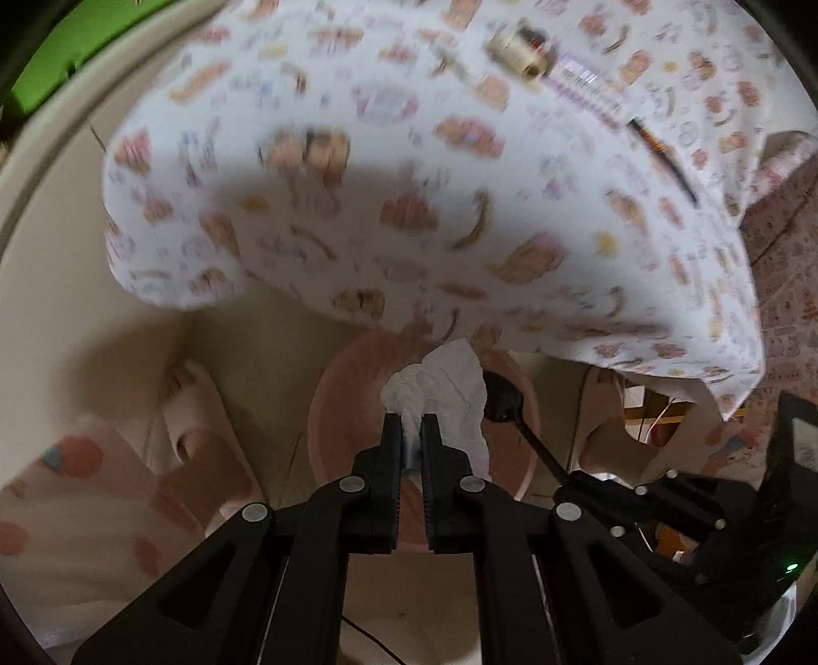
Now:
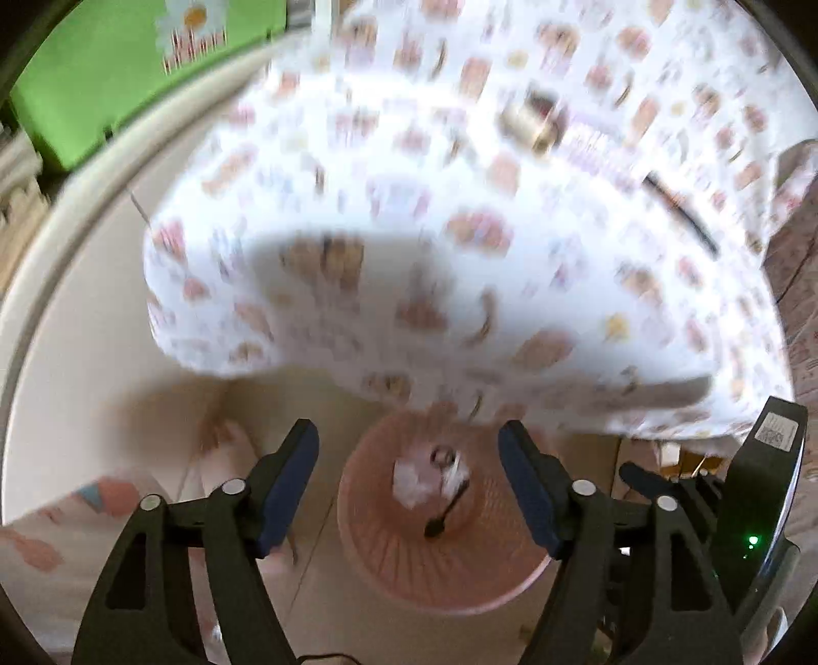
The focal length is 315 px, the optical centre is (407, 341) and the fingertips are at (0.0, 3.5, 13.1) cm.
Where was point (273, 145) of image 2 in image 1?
[250, 55]
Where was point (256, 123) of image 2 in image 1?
[231, 39]
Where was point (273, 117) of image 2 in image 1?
[250, 33]
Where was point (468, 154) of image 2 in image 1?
[456, 71]
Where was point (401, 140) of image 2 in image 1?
[386, 53]
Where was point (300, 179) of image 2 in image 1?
[280, 83]
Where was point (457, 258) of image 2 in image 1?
[449, 157]
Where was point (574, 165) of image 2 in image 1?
[562, 96]
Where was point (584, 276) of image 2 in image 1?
[574, 191]
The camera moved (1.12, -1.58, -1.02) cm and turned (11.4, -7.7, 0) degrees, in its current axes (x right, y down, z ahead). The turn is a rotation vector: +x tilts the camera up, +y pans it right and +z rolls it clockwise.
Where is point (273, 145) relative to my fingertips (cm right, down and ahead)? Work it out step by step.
Match in image 1: (250, 55)
Lens distortion: too large to triangulate
Depth ≈ 16.1 cm
Right of the camera ≈ -8.7 cm
Down from the camera ≈ -12.7 cm
From the fingertips = (right, down, depth) - fingertips = (-8.7, -12.7, 16.1) - (0.0, 3.5, 13.1) = (-8.7, -16.2, 3.0) cm
Between the fingers? no
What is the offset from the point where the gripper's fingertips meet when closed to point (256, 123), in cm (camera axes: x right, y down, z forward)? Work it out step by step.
Match in image 1: (231, 39)
Lens distortion: too large to triangulate
Depth ≈ 17.4 cm
Right of the camera ≈ -11.3 cm
Down from the camera ≈ -16.4 cm
From the fingertips = (right, down, depth) - fingertips = (-11.3, -16.4, 17.4) - (0.0, 3.5, 13.1) = (-11.3, -19.9, 4.3) cm
Between the fingers? no
